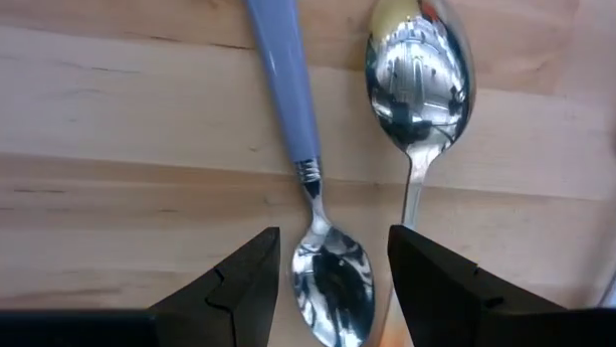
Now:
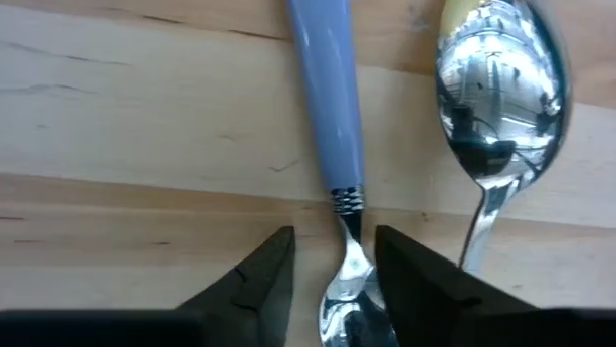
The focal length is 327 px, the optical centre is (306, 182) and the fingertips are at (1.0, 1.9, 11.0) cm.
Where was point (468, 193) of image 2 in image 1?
[401, 161]
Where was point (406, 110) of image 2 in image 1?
[352, 99]
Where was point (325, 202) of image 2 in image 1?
[292, 175]
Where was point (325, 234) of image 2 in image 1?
[294, 201]
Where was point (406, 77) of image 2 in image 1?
[350, 74]
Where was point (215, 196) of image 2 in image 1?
[206, 172]
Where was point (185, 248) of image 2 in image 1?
[185, 216]
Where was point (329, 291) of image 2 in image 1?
[299, 247]
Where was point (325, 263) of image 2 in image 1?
[296, 226]
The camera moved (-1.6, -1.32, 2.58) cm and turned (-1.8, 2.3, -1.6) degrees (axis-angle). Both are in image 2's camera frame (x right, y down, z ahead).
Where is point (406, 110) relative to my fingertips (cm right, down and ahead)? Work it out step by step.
Match in image 1: (352, 99)
Lens distortion: small
With the camera's turn undone = (352, 99) rotated by (1.8, -2.3, 1.6) degrees = (341, 90)
Disparity in x = 341 − 406 = -65 px
Pixels from centre = 341 − 306 = 35 px
Depth = (focal length × move right − pixels from centre × move ahead) / disparity = (327 × (-1.6) − 35 × 2.58) / (-65) = (-523.2 − 90.3) / (-65) = -613.5 / (-65) = 9.4 cm
Right of the camera = (x − centre x) × depth / focal length = (406 − 306) × 9.4 / 327 = 2.9 cm
Down from the camera = (y − centre y) × depth / focal length = (110 − 182) × 9.4 / 327 = -2.1 cm
Offset = (right, down, depth) − fingertips = (2.9, -2.1, 9.4) − (1.0, 1.9, 11.0) = (1.9, -4.0, -1.6) cm
Would the fingertips close on that exact spot? no
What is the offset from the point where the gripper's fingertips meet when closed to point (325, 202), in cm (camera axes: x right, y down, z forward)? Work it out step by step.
Match in image 1: (292, 175)
Lens distortion: small
With the camera's turn undone = (292, 175) rotated by (1.8, -2.3, 1.6) degrees = (279, 164)
Disparity in x = 279 − 325 = -46 px
Pixels from centre = 279 − 306 = -27 px
Depth = (focal length × move right − pixels from centre × move ahead) / disparity = (327 × (-1.6) − (-27) × 2.58) / (-46) = (-523.2 − (-69.66)) / (-46) = -453.54 / (-46) = 9.9 cm
Right of the camera = (x − centre x) × depth / focal length = (325 − 306) × 9.9 / 327 = 0.6 cm
Down from the camera = (y − centre y) × depth / focal length = (202 − 182) × 9.9 / 327 = 0.6 cm
Offset = (right, down, depth) − fingertips = (0.6, 0.6, 9.9) − (1.0, 1.9, 11.0) = (-0.4, -1.3, -1.1) cm
Would the fingertips close on that exact spot? maybe
